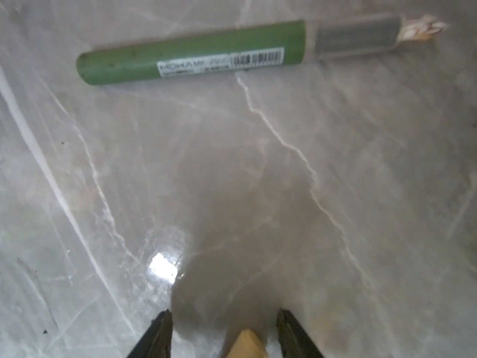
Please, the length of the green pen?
12.7cm
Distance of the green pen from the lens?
7.3cm
